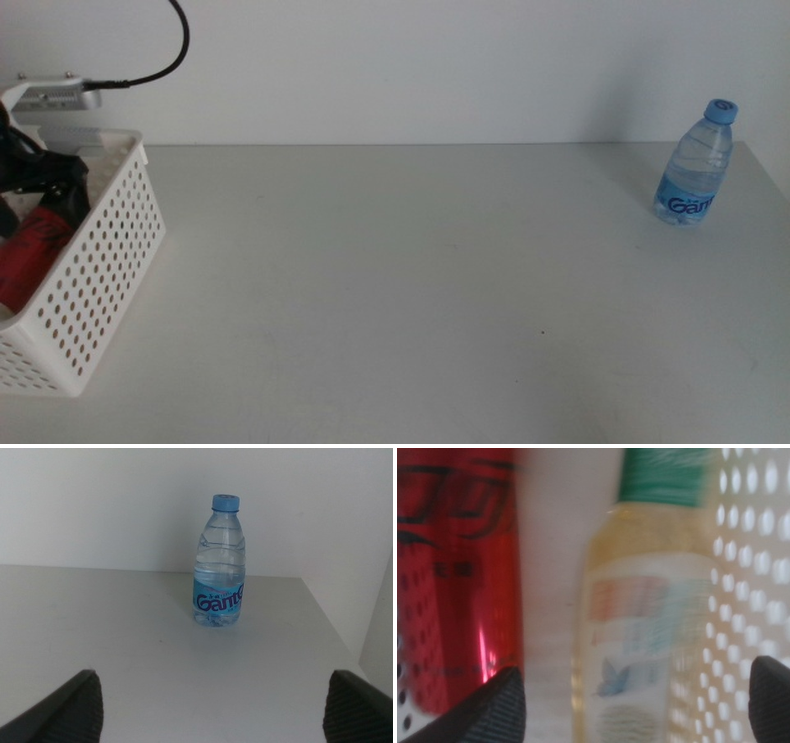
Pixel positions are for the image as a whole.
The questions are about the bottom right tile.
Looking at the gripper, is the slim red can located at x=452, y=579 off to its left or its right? Left.
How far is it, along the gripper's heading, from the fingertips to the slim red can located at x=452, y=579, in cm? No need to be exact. 7 cm.
